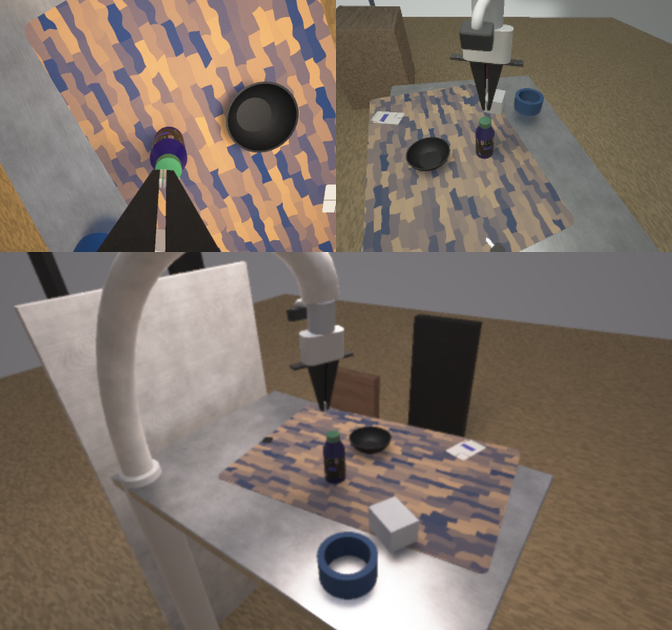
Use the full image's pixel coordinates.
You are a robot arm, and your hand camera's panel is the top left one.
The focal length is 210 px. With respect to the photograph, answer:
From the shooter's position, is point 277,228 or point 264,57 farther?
point 277,228

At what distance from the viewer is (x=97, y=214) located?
14.92 inches

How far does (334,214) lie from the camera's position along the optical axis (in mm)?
372

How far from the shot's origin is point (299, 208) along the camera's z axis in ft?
1.214

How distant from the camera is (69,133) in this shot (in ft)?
1.134

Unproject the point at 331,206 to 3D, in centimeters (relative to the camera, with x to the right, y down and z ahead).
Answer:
(29.0, 14.2, 36.7)

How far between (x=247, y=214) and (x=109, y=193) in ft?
0.820

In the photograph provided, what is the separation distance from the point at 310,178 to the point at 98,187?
1.209 ft

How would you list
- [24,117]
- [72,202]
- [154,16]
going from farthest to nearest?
[72,202]
[24,117]
[154,16]

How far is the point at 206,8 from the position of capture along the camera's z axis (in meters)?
0.301

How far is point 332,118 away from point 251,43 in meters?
0.180

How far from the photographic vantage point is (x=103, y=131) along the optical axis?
342 mm

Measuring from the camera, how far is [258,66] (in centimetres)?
31.7

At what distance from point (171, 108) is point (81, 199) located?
9.03 inches

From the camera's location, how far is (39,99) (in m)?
0.334

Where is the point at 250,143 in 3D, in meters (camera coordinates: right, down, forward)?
(0.129, 0.027, 0.325)

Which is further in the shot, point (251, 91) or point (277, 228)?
point (277, 228)
